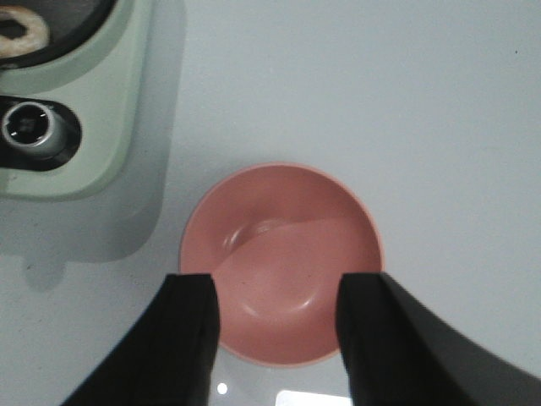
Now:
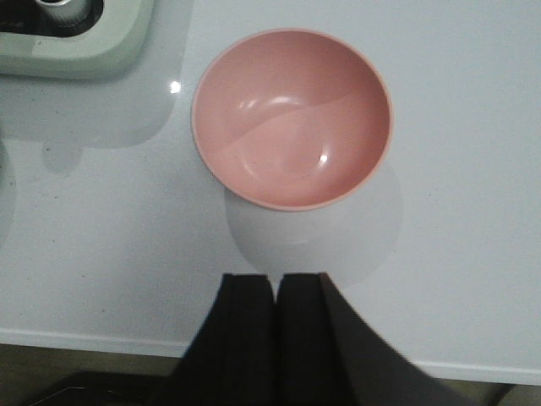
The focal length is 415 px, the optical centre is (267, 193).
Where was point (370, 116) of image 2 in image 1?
[359, 246]
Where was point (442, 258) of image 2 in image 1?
hidden
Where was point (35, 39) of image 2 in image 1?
[10, 173]
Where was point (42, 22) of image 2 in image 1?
[16, 157]
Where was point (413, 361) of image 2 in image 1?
out of view
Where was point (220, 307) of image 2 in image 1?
on the gripper
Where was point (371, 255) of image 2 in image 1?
hidden
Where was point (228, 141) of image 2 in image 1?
[215, 258]
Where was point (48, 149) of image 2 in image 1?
[29, 266]
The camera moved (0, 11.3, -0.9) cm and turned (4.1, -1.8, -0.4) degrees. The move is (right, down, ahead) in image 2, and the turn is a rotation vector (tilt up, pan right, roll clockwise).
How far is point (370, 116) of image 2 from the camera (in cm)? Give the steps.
Match in image 1: (359, 246)
Lens distortion: small
With the camera's turn undone = (359, 246) rotated by (-4.1, 1.8, 0.4) degrees = (373, 278)
Parallax in y = 278 - 116 = 162 px
Pixels from centre = 278 - 193 = 85 px
Depth = (focal length * move down - pixels from centre * move ahead) / parallax = (415 * 11.3 - 85 * (-0.9)) / 162 = (4689.5 - (-76.5)) / 162 = 4766 / 162 = 29.4 cm
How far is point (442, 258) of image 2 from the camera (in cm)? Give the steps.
Match in image 1: hidden, so can't triangulate
Depth by eye ~ 31.1 cm
